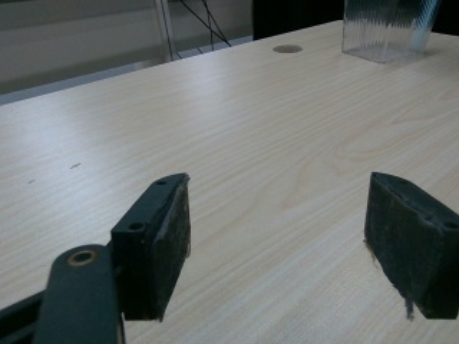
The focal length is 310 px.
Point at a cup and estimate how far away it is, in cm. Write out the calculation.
Position in the image: (387, 25)
Opposite edges: (343, 31), (429, 31)
Span in the image = 429 - 343 = 86 px
Real span ≈ 11.8 cm
Distance from the camera = focal length × real span / span in the image = 310 × 11.8 / 86 = 42.5 cm
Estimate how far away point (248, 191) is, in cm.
22.2
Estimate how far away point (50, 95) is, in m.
0.385
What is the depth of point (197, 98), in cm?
36.0
